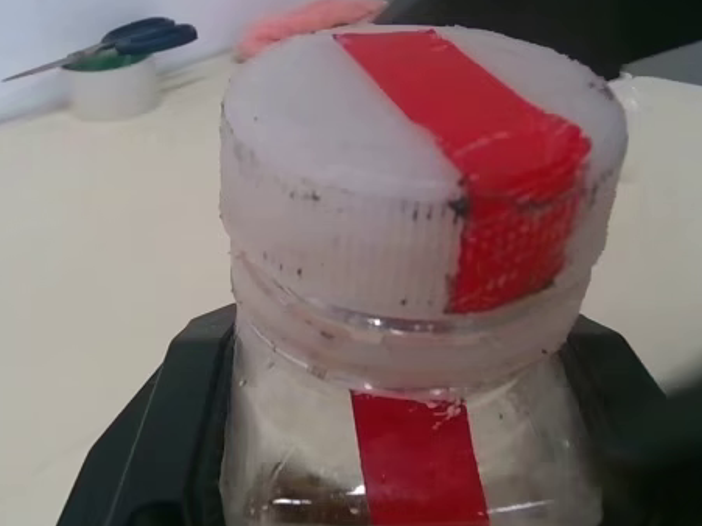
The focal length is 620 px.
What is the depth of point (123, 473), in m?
0.06
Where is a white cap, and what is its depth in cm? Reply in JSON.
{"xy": [349, 201], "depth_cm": 5.3}
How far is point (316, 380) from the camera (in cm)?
6.4
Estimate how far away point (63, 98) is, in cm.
57.2
